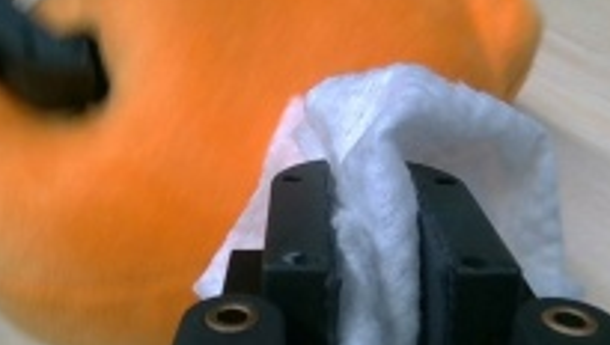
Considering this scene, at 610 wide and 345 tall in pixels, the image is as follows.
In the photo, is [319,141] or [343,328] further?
[319,141]

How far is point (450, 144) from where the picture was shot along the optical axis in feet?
0.360

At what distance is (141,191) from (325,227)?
0.056 m

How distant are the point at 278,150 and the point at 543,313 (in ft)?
0.167

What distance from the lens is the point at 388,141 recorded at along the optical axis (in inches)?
3.77

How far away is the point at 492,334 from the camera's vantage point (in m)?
0.073

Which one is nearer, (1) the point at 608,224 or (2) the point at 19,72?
(2) the point at 19,72

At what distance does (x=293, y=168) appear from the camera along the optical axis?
0.097 metres

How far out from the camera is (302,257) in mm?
74

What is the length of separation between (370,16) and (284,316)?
6.9 centimetres

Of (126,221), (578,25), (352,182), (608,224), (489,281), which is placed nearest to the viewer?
(489,281)

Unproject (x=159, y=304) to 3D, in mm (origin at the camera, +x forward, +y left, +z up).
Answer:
(115, 26, -24)

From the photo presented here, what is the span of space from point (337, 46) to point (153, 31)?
0.132ft

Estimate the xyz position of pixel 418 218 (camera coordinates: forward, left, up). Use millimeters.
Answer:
(89, -15, -6)

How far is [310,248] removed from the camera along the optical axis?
75 millimetres

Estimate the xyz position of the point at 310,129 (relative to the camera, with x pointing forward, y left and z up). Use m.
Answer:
(0.105, -0.001, 0.007)

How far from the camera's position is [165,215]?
0.109m

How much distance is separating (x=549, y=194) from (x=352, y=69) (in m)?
0.043

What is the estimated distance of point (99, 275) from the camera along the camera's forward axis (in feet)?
0.384

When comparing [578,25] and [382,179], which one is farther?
[578,25]

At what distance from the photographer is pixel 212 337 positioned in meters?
0.064

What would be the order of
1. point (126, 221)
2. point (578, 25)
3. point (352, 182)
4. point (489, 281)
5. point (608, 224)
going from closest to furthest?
point (489, 281) → point (352, 182) → point (126, 221) → point (608, 224) → point (578, 25)

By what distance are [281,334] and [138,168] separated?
0.224 feet
